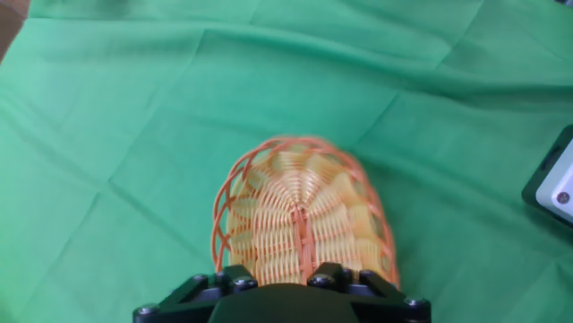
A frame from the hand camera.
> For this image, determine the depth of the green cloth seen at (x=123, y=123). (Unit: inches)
16 inches
